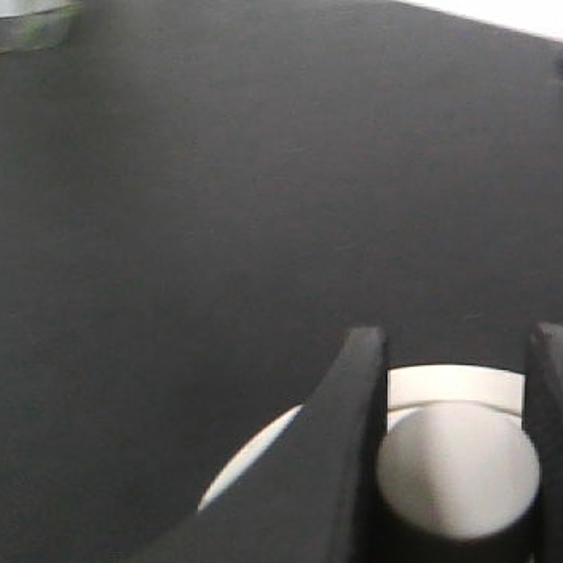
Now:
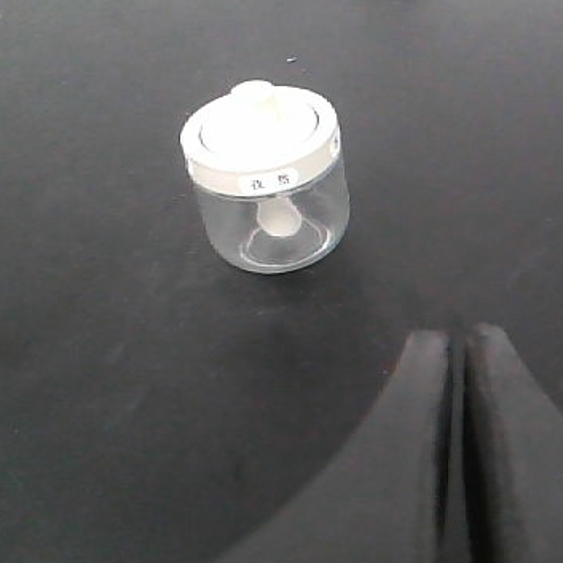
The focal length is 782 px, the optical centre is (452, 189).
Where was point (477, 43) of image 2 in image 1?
out of view
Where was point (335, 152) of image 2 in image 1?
out of view
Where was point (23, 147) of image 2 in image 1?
[294, 328]
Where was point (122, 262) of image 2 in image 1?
hidden
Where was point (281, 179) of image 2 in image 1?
out of view
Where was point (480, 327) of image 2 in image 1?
out of view
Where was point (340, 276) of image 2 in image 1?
out of view
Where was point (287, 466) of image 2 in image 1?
out of view
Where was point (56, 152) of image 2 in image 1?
[328, 343]
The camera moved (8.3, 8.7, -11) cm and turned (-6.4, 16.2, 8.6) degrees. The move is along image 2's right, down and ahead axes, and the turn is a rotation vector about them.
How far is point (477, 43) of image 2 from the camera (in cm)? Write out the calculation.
Same point in image 1: out of view, so can't triangulate
Depth by eye ≈ 65.5 cm
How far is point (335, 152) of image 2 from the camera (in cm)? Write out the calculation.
Same point in image 1: out of view, so can't triangulate
Depth by eye ≈ 41.4 cm
